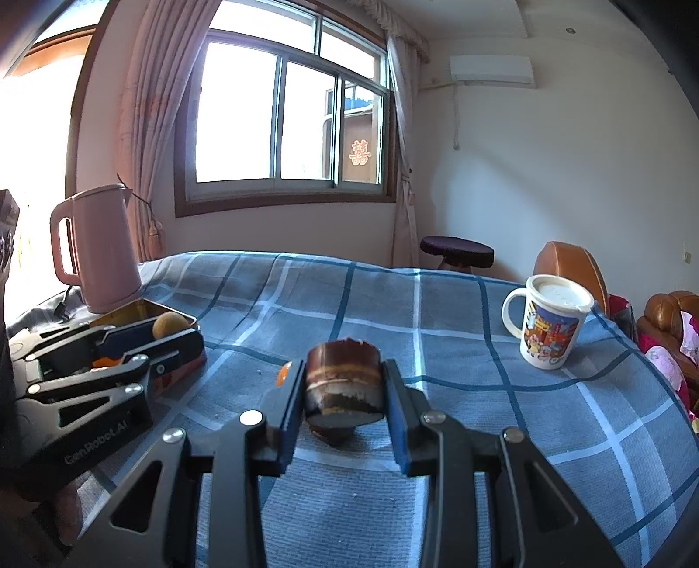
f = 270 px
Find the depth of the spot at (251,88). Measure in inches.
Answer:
~44.1 inches
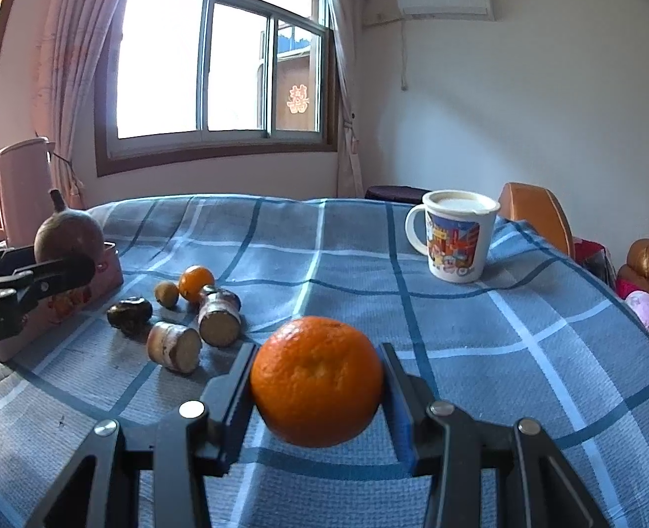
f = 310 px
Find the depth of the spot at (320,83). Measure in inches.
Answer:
~84.4 inches
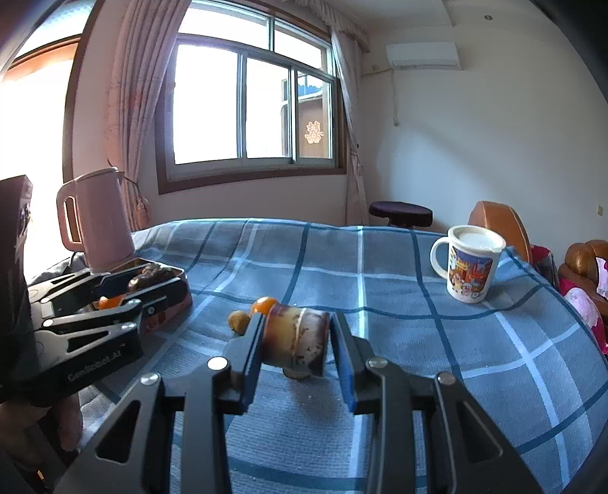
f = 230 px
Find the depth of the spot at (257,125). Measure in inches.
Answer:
~60.6 inches
